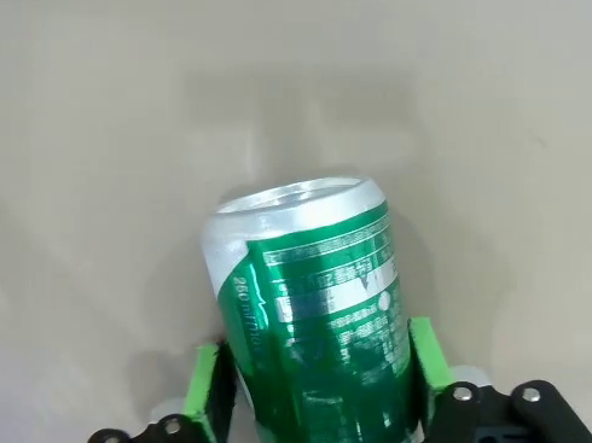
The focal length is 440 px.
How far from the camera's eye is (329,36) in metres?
0.14

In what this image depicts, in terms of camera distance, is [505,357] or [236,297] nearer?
[236,297]

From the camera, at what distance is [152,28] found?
0.13 m

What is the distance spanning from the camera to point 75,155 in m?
0.14

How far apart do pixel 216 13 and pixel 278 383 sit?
4.62 inches

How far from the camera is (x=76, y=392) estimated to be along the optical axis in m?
0.14

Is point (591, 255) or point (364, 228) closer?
point (364, 228)

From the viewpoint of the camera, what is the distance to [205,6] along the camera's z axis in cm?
13.5

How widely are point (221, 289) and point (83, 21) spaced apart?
0.10m

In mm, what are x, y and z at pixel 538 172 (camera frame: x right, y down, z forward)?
(98, -20, 158)

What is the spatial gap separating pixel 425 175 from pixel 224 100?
0.07m

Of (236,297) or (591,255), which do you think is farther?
(591,255)

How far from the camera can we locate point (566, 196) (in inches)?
6.34

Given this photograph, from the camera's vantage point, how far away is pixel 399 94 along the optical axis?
147mm

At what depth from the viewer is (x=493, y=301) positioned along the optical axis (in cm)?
16.1

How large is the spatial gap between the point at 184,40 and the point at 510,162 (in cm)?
12.8

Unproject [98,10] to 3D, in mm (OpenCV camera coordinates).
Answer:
(-69, -74, 130)

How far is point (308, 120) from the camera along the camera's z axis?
0.473ft

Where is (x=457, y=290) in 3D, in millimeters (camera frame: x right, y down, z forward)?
(61, 26, 158)

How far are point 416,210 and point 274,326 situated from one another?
0.244ft

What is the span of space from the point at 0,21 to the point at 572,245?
0.814 feet
